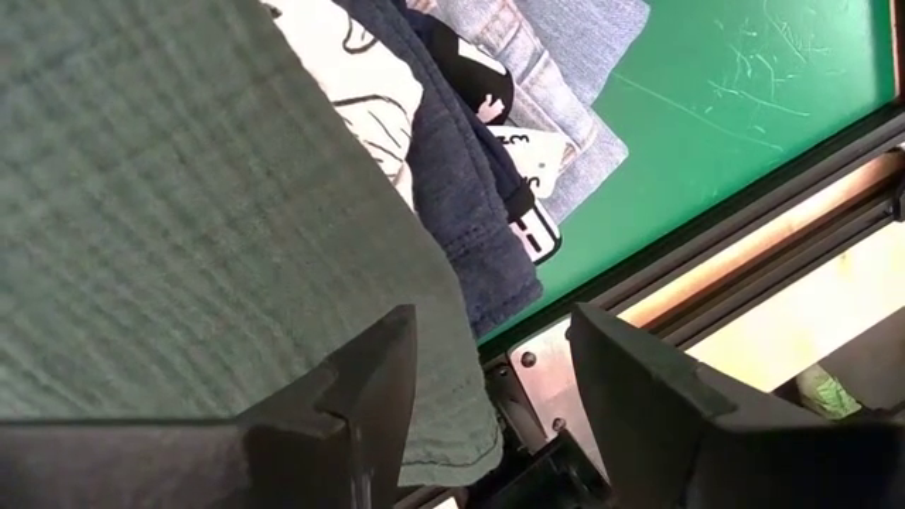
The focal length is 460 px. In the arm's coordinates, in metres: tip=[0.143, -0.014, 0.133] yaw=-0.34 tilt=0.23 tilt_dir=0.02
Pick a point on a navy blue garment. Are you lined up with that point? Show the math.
Navy blue garment: pixel (467, 212)
Spot straight below the gripper: (442, 259)
Offset right in the image ≈ 0.009 m
Offset up in the image ≈ 0.017 m
Image right, in the arm's axes = (cos(yaw), sin(yaw)) = (cos(-0.34), sin(-0.34)) = (0.943, -0.333)
Image up, in the arm's axes = (-sin(yaw), cos(yaw)) = (0.333, 0.943)
Move = offset right × image right + offset up × image up = 0.009 × (0.943, -0.333) + 0.017 × (0.333, 0.943) = (0.014, 0.013) m
Target = tip + move = (0.143, -0.014) + (0.014, 0.013) = (0.157, -0.001) m
Length of the move = √(0.014² + 0.013²) = 0.019 m
Lined up (within 0.02 m)? 0.019 < 0.02, so yes
